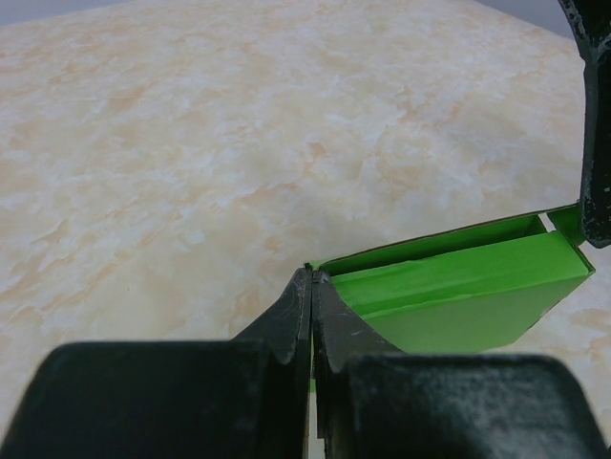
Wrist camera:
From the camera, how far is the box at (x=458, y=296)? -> The box at (x=458, y=296) sits about 145mm away.
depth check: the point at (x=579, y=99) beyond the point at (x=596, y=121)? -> yes
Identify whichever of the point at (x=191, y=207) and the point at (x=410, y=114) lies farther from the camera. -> The point at (x=410, y=114) sits farther back.
